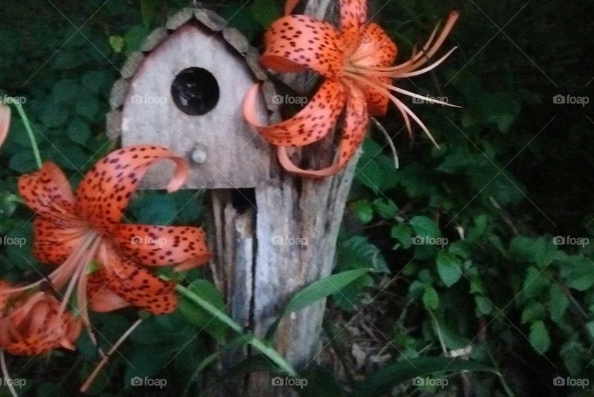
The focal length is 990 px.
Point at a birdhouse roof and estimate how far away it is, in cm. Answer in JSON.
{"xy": [160, 37], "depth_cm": 88.7}
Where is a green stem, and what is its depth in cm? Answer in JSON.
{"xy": [184, 290], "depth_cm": 91.3}
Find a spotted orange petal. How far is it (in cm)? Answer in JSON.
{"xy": [122, 180], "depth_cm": 80.3}
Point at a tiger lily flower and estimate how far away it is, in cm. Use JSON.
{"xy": [340, 72], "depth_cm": 90.7}
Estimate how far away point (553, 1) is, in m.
1.277
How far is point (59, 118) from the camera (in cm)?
113.8
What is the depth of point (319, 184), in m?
0.978
